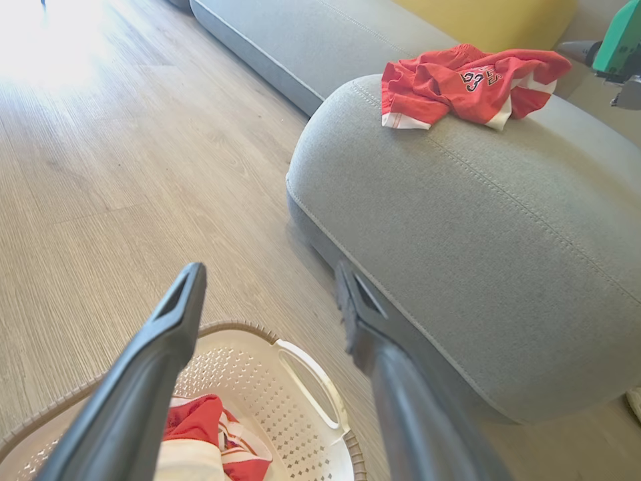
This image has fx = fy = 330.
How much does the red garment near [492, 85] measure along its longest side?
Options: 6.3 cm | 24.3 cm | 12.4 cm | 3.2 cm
24.3 cm
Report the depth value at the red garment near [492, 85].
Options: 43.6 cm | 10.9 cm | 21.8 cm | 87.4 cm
43.6 cm
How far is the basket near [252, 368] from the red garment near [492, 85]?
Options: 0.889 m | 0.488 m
0.488 m
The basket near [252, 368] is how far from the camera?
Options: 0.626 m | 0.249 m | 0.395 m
0.395 m
